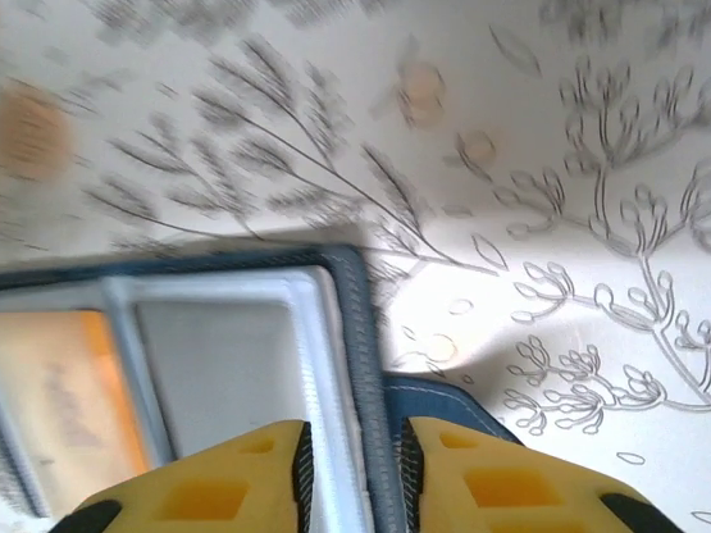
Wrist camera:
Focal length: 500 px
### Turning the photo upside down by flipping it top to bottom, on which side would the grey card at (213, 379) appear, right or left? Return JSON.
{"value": "left"}

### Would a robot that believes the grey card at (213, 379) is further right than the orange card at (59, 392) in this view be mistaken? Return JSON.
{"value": "no"}

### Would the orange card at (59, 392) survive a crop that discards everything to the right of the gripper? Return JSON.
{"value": "yes"}

